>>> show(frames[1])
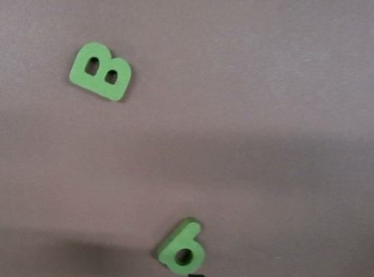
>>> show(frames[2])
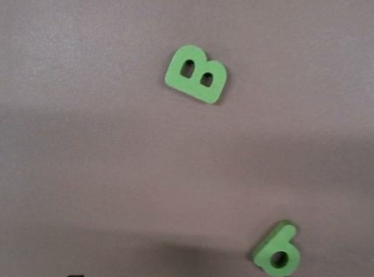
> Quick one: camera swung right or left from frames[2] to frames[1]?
right
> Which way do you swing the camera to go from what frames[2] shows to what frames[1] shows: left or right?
right
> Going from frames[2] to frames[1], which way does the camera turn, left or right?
right
